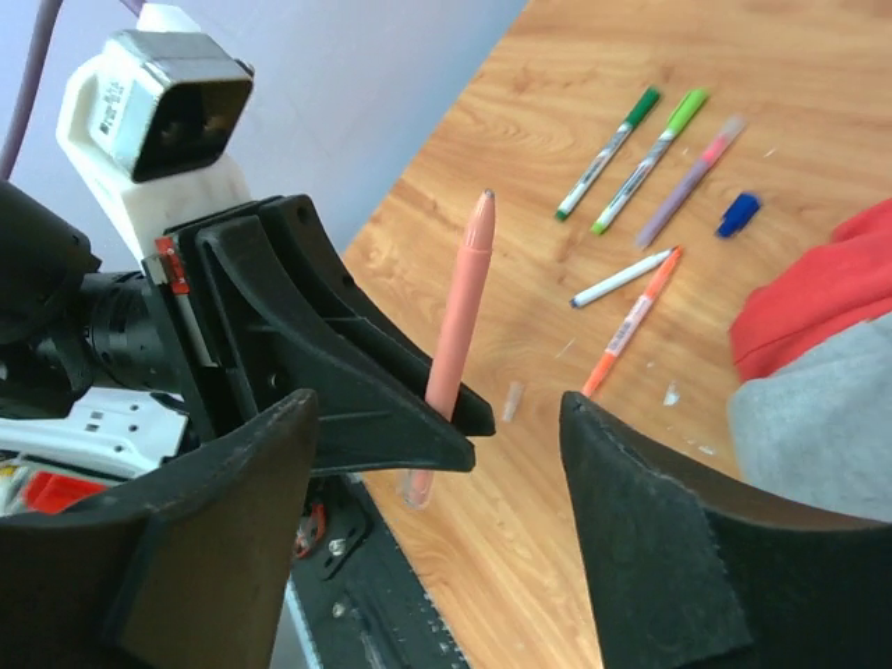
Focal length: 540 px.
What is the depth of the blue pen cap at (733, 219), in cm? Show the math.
True span ≈ 3.4 cm
Edge pixels: (719, 237), (754, 196)
Span in the image = sqrt((754 - 719)^2 + (237 - 196)^2) = 54 px
Depth = focal length * true span / span in the image = 540 * 3.4 / 54 = 34.0 cm
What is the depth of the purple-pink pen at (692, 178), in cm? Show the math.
True span ≈ 12.5 cm
Edge pixels: (639, 246), (740, 118)
Span in the image = sqrt((740 - 639)^2 + (246 - 118)^2) = 163 px
Depth = focal length * true span / span in the image = 540 * 12.5 / 163 = 41.4 cm
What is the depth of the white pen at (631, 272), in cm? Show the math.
True span ≈ 8.1 cm
Edge pixels: (572, 304), (670, 252)
Span in the image = sqrt((670 - 572)^2 + (304 - 252)^2) = 111 px
Depth = focal length * true span / span in the image = 540 * 8.1 / 111 = 39.4 cm
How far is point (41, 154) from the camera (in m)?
0.564
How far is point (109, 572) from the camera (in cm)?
5.7
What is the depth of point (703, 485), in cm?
8.4
